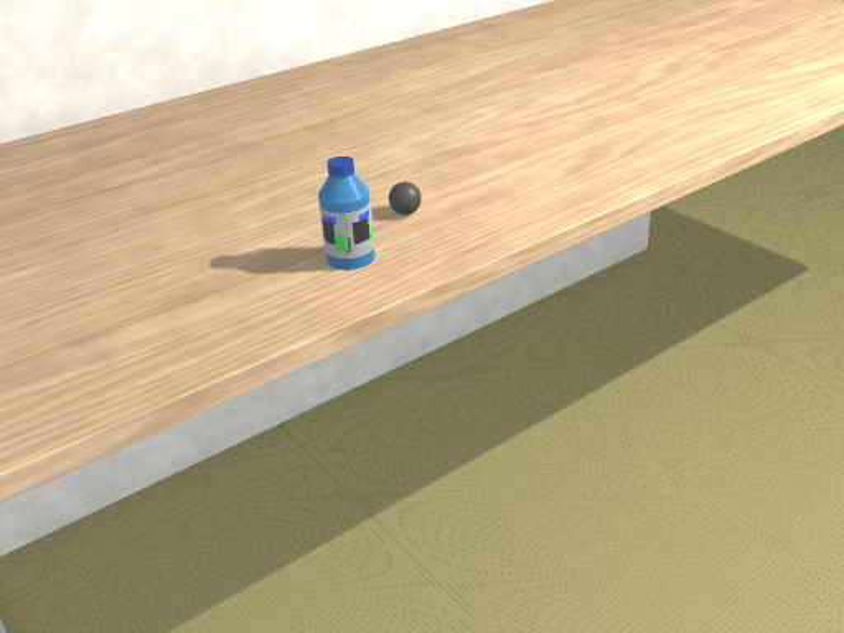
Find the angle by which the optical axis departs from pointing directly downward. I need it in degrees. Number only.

57

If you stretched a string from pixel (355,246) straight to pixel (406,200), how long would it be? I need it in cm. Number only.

13.4

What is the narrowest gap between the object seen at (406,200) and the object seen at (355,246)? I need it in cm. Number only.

8.0

